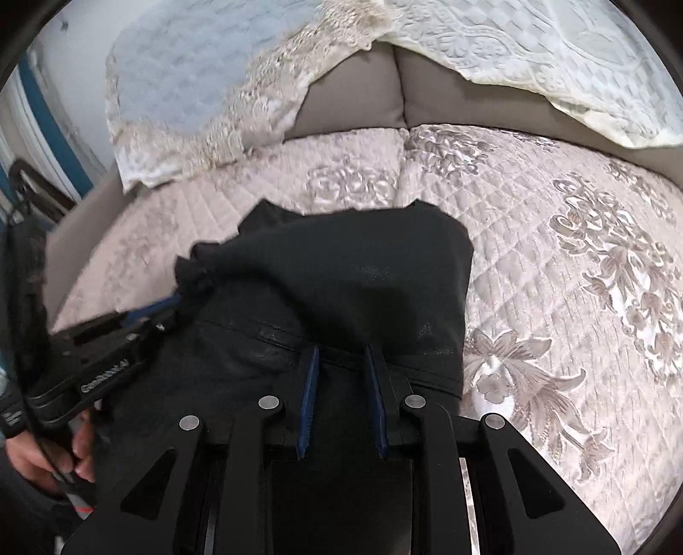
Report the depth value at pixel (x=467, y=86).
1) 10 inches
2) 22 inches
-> 1) 10 inches
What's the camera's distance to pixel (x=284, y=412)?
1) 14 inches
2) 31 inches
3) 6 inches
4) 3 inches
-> 4) 3 inches
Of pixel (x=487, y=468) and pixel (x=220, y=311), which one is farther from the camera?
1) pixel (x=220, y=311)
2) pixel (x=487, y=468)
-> 1) pixel (x=220, y=311)
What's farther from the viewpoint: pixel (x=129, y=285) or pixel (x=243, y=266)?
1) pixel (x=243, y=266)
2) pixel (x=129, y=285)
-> 2) pixel (x=129, y=285)
